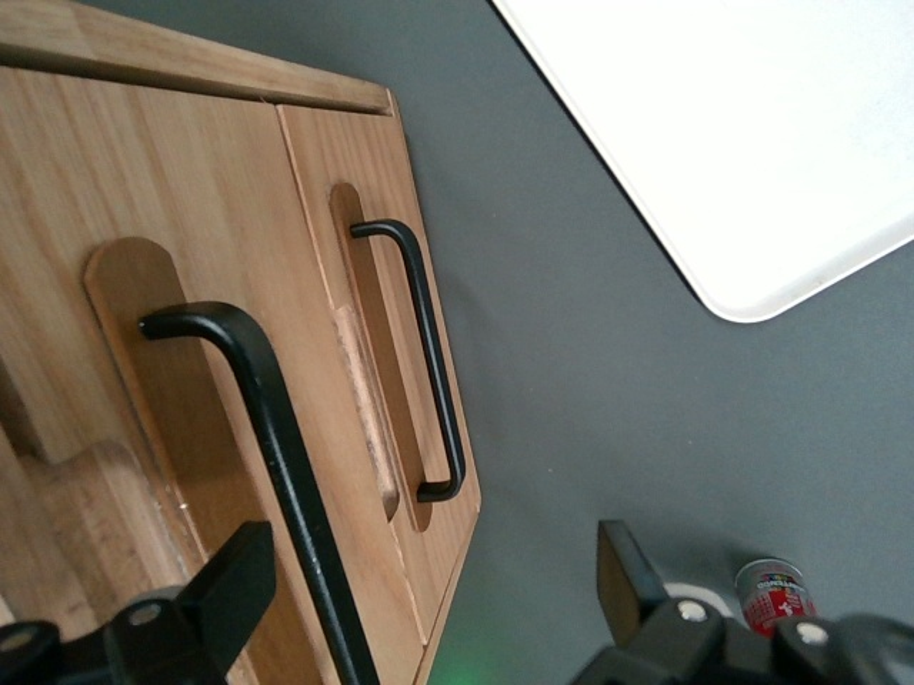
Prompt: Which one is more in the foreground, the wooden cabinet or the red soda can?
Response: The wooden cabinet.

